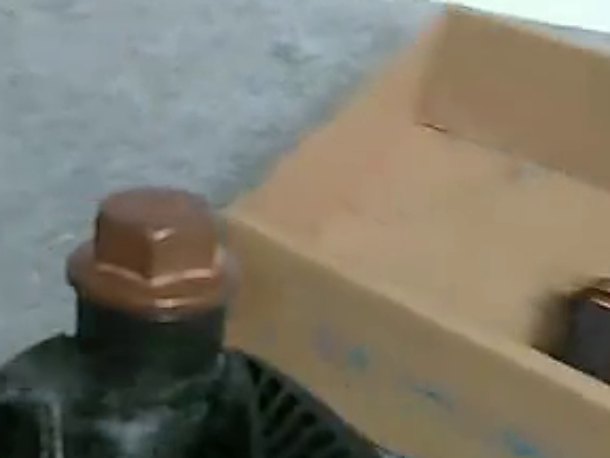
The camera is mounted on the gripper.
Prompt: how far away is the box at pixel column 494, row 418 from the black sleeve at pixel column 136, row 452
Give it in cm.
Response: approx 13.5 centimeters

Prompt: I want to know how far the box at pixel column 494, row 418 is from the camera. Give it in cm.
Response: Somewhere near 22.8 centimeters.

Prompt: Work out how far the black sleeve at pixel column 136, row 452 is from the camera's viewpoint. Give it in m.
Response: Close to 0.110 meters.

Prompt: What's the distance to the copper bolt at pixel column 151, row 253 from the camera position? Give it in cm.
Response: 10.8 centimeters, roughly.

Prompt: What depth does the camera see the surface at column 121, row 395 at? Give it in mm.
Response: About 109 millimeters.

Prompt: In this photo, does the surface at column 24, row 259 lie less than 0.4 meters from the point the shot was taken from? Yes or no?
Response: yes

